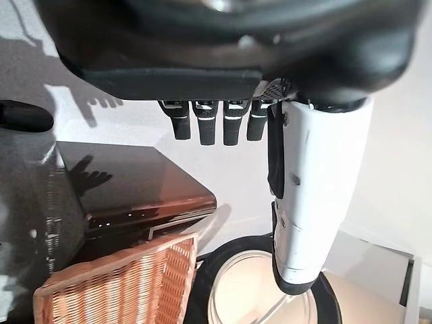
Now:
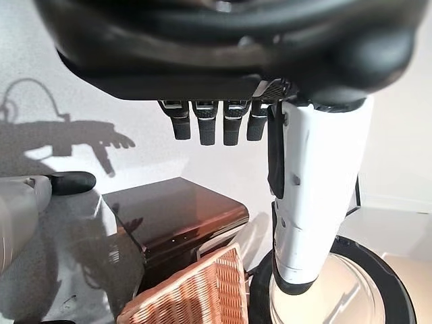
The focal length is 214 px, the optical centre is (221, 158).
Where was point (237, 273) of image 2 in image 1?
[187, 263]
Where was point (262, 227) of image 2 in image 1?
[221, 217]
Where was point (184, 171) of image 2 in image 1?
[160, 142]
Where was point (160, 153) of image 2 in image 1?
[137, 114]
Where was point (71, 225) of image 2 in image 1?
[11, 166]
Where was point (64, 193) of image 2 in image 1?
[11, 127]
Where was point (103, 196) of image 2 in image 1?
[58, 143]
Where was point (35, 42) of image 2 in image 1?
out of view
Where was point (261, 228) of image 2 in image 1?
[220, 218]
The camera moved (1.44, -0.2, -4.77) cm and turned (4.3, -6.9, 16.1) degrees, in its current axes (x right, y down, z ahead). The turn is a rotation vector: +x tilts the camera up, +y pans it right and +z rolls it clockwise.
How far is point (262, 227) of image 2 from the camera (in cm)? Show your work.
Same point in image 1: (221, 217)
Lens distortion: small
With the camera's turn undone = (221, 217) rotated by (-4.3, 6.9, -16.1) degrees = (266, 229)
Shift in x = 266 - 262 = 4 px, too small to triangulate
Depth ≈ 106.8 cm
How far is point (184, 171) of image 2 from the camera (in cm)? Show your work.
Same point in image 1: (160, 142)
Lens distortion: small
With the camera's turn undone = (160, 142) rotated by (-4.3, 6.9, -16.1) degrees = (187, 172)
Shift in x = 187 - 184 = 3 px, too small to triangulate
Depth ≈ 82.2 cm
